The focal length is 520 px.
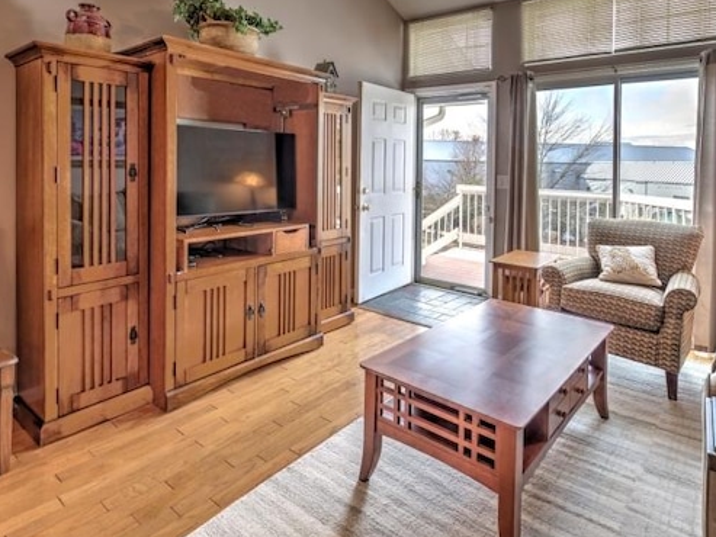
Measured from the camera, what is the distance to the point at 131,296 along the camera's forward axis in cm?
280

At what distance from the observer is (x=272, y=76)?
10.4 ft

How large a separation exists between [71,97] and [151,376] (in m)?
1.46

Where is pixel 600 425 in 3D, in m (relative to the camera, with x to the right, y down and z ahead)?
(1.22, 0.79, 2.59)

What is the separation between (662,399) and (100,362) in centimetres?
303

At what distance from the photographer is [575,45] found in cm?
419

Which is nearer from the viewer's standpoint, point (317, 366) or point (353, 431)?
point (353, 431)

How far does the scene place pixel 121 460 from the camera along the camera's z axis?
7.78 feet

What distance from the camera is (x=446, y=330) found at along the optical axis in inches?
99.9

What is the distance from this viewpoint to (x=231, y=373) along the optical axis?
10.4ft

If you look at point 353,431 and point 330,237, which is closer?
point 353,431

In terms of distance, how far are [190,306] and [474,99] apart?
346 centimetres

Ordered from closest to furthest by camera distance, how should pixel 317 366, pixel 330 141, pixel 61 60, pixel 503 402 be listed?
1. pixel 503 402
2. pixel 61 60
3. pixel 317 366
4. pixel 330 141

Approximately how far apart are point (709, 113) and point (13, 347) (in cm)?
454

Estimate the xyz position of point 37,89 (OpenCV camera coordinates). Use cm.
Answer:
(-146, -82, 243)

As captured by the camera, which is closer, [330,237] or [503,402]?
[503,402]

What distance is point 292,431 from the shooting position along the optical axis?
261 centimetres

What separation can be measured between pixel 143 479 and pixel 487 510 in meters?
1.40

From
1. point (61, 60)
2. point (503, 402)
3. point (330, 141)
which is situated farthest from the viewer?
point (330, 141)

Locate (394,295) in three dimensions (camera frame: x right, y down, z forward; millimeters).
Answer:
(360, 263, 5124)

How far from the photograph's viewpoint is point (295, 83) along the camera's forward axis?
3.61 m

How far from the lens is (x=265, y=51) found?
3851mm

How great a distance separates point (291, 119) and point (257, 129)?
28 centimetres
